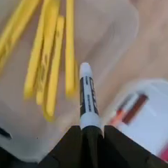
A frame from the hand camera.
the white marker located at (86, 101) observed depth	5 inches
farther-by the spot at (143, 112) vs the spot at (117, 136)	9 inches
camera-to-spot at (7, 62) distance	12 inches
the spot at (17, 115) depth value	12 inches
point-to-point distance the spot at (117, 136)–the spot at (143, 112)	10 inches
